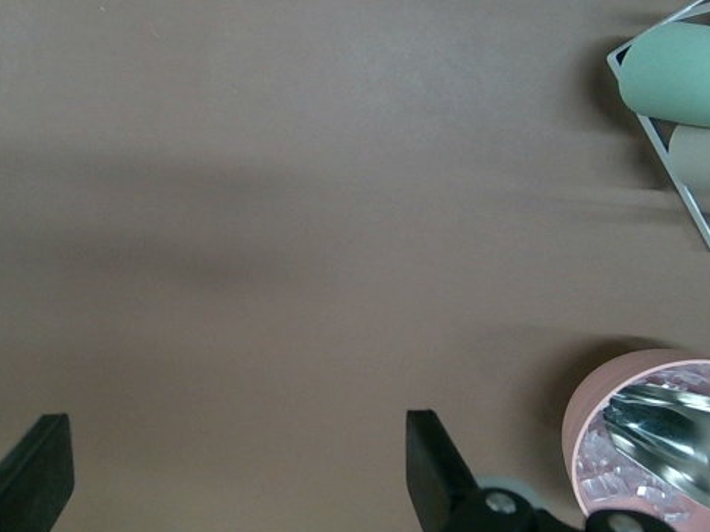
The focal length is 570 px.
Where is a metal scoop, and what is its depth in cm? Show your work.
Location: (682, 437)
Edges: (669, 483), (687, 393)
Size in pixels = sqrt((687 - 669)**2 + (483 - 393)**2) = 92 px
True size ~ 8.3 cm
Distance from the camera = focal length * true size / size in pixels = 570 * 8.3 / 92 = 51.4 cm
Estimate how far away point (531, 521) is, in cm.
10.0
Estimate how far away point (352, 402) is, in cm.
60.0
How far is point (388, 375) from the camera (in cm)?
59.2
